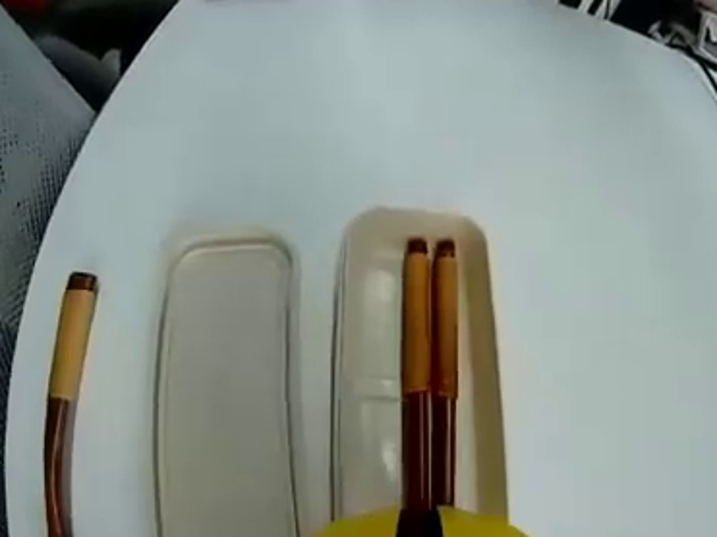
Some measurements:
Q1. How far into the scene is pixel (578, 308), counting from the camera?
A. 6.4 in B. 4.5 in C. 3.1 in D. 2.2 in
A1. A

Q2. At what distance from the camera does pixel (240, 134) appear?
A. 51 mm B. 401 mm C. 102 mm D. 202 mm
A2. D

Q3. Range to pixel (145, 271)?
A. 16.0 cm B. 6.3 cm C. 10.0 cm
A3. A

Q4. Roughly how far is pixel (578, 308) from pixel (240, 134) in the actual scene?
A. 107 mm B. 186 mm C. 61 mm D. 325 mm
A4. B

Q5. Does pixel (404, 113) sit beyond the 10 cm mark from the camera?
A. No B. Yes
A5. B

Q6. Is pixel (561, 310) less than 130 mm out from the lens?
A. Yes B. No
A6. B

